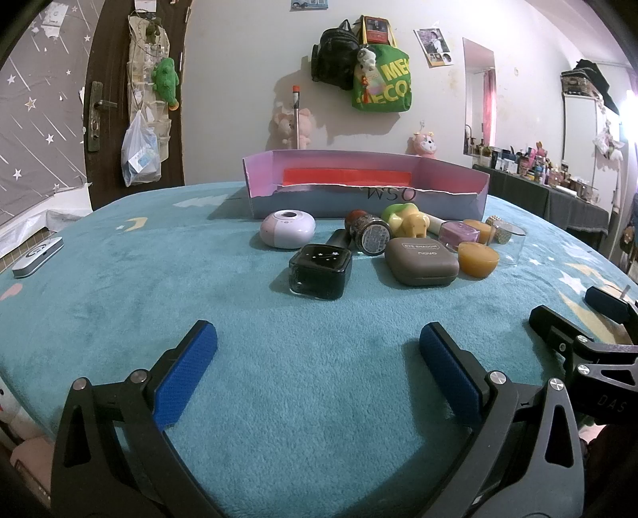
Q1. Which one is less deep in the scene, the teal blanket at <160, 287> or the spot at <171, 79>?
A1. The teal blanket at <160, 287>.

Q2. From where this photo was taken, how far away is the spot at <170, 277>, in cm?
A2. 15.8 cm.

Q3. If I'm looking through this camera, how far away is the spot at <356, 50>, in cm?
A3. 86.4 cm.

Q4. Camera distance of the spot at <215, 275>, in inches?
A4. 6.4 in.

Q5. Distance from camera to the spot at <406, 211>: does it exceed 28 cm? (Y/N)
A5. N.

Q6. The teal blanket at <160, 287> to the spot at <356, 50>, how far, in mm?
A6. 1266 mm.

